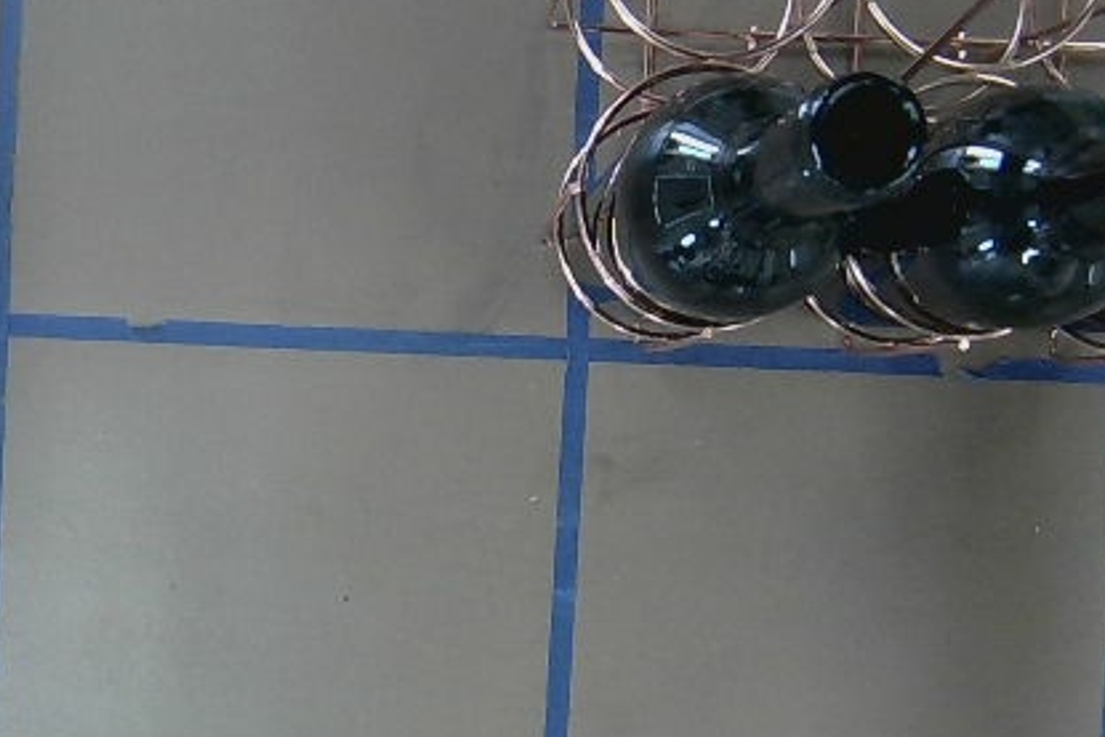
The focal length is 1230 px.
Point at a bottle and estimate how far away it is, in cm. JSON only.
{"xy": [741, 179], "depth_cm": 31.7}
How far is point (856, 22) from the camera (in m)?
0.515
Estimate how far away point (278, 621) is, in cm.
52.3
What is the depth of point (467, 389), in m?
0.521
